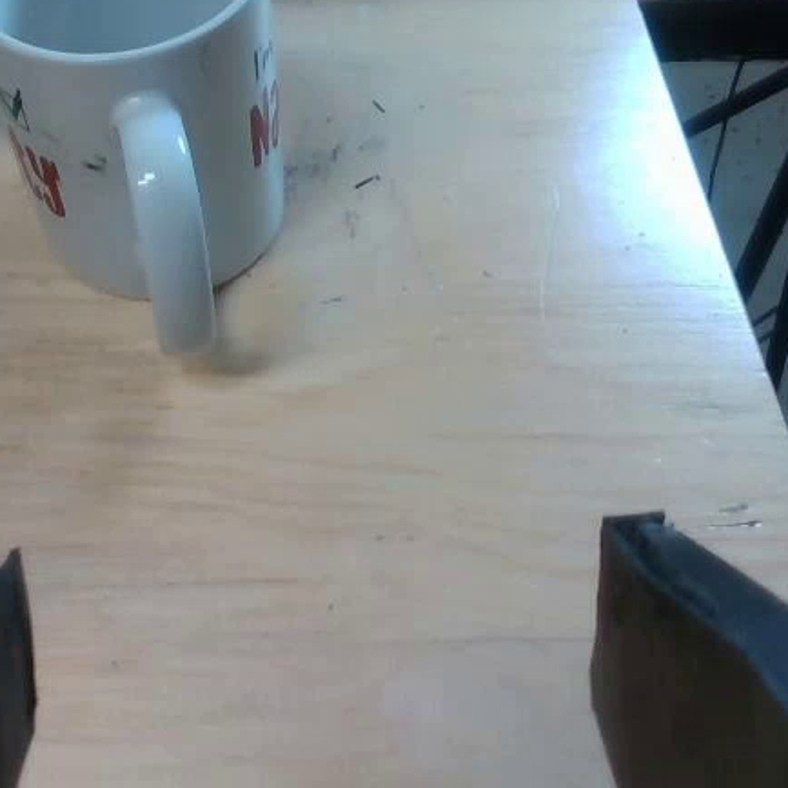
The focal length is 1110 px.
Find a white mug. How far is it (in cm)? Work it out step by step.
Location: (126, 26)
Edge pixels: (11, 139), (278, 126)
Span in pixels = sqrt((278 - 11)^2 + (139 - 126)^2) = 267 px
Real span ≈ 7.7 cm
Depth = focal length * real span / span in pixels = 1110 * 7.7 / 267 = 32.0 cm
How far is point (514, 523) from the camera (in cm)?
30.3
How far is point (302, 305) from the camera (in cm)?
35.0
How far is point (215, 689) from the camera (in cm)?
28.0
